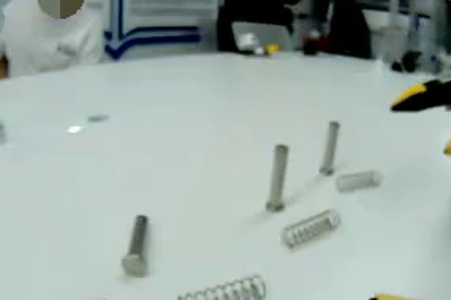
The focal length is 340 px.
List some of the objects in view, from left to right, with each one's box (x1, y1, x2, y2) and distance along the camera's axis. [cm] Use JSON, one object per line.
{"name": "metal bolt", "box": [122, 215, 149, 276], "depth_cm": 20.1}
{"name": "metal bolt", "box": [266, 145, 288, 212], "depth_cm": 28.4}
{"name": "metal spring", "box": [282, 210, 340, 248], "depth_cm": 24.1}
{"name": "metal bolt", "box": [320, 122, 340, 175], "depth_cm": 35.7}
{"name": "metal spring", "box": [335, 171, 383, 193], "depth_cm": 33.1}

